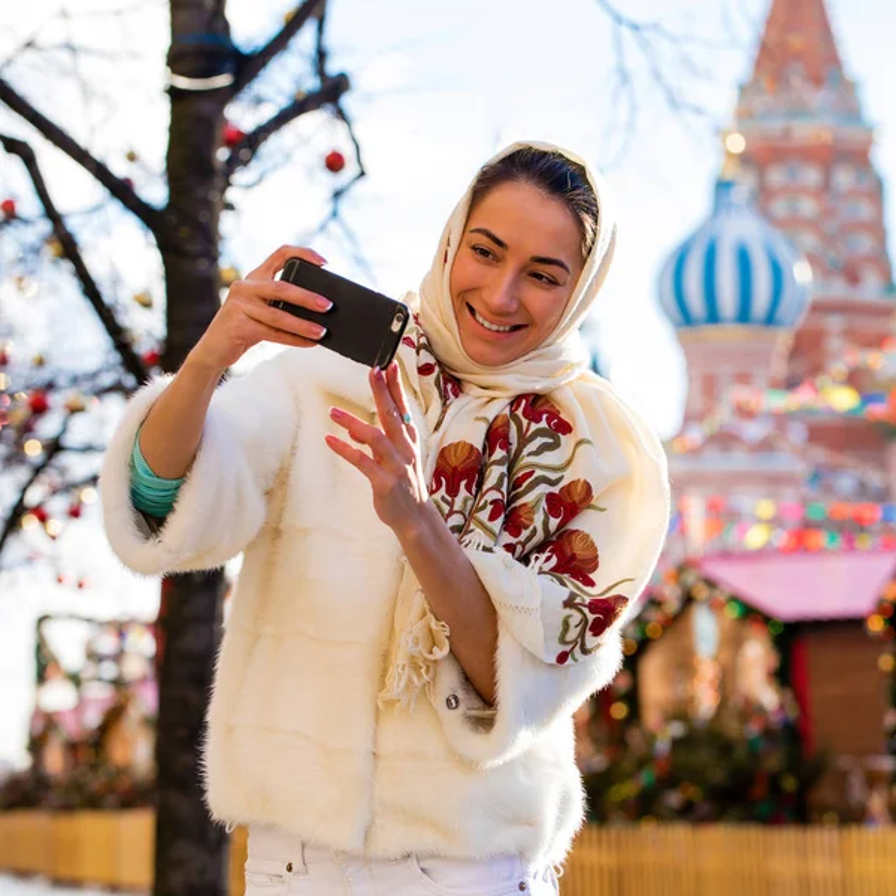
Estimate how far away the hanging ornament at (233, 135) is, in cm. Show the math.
Edge pixels: (222, 127), (242, 141)
Actual size ~ 7.9 cm
Apparent size = sqrt((242 - 222)**2 + (141 - 127)**2) = 24 px
Focal length ~ 1670 px
Depth = focal length * actual size / apparent size = 1670 * 7.9 / 24 = 549.7 cm
